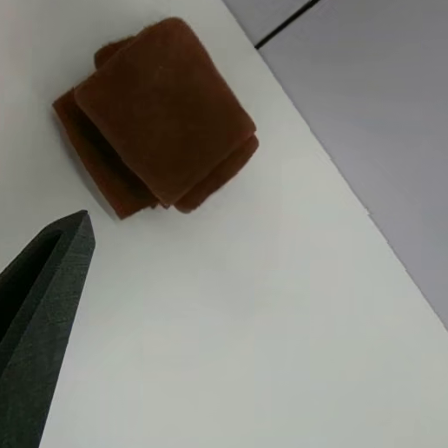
(1) Can you tell whether the brown towel at [160, 126] is broader than 1.6 inches? Answer yes or no.
Solution: yes
